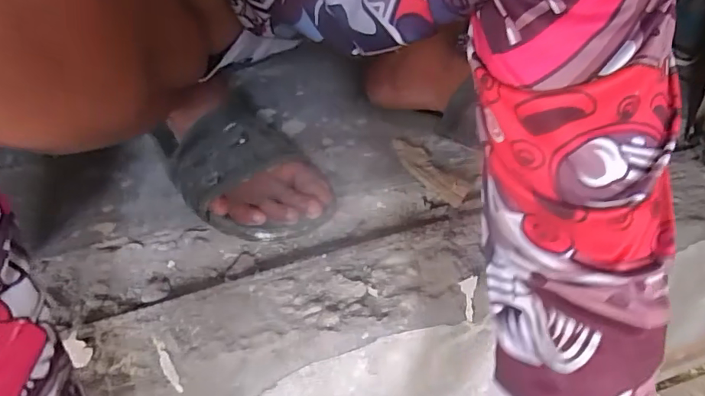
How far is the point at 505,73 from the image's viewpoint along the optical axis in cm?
21.4

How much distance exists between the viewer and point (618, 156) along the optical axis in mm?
205

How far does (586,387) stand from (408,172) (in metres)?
0.352

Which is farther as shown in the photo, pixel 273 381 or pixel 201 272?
pixel 201 272

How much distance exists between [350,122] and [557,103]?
0.459 m

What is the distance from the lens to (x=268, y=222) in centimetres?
48.2

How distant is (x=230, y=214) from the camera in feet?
1.588

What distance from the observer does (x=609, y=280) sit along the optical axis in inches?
8.34

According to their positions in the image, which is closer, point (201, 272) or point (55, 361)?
point (55, 361)

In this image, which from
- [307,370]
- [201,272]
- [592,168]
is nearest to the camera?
[592,168]

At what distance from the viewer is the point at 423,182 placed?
1.736ft

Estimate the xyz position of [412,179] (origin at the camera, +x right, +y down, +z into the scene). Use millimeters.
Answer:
(69, -21, 542)

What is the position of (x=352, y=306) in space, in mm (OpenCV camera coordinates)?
(2, 96, 432)

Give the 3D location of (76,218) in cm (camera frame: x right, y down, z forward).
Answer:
(-27.7, 2.1, 54.1)

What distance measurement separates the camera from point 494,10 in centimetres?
21.4

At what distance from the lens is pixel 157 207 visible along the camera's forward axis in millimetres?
546

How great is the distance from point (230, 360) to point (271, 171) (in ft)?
0.596

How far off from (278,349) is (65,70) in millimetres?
292

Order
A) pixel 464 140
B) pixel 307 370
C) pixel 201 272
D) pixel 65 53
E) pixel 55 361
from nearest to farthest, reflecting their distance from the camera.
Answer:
pixel 65 53 < pixel 55 361 < pixel 307 370 < pixel 201 272 < pixel 464 140

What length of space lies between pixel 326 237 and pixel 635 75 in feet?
1.148

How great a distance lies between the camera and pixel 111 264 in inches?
19.11

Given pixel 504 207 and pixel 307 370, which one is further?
pixel 307 370

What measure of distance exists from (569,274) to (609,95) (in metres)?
0.085
